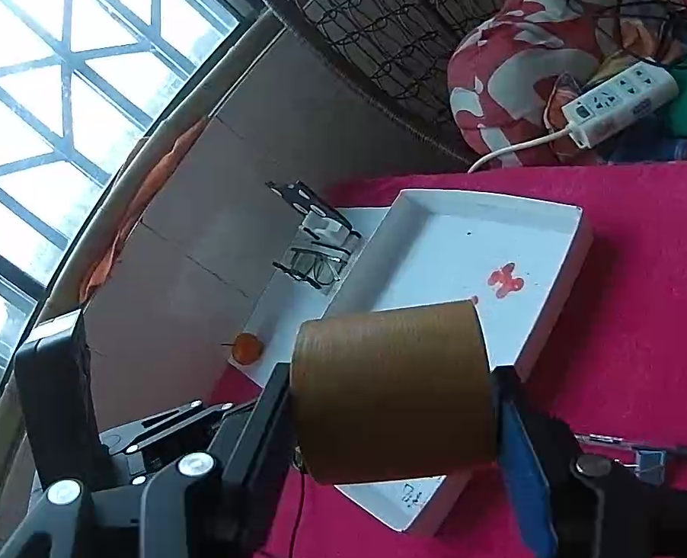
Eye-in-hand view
<question>Checking: how far is pixel x=566, y=287 from my camera right now? In inches, please. Tell me briefly.</question>
<answer>About 13.9 inches.</answer>
<question>Guess how far pixel x=667, y=102 is from the lens. In inches, please. Tell me briefly.</question>
<answer>About 14.7 inches from the camera.</answer>
<question>is the camera less than 40 inches away from pixel x=606, y=144
Write 1 for yes and 0 for no.</question>
<answer>1</answer>
<question>Does pixel x=432, y=88 fall at a range of less than 45 inches from the camera? Write 1 for yes and 0 for no.</question>
<answer>1</answer>
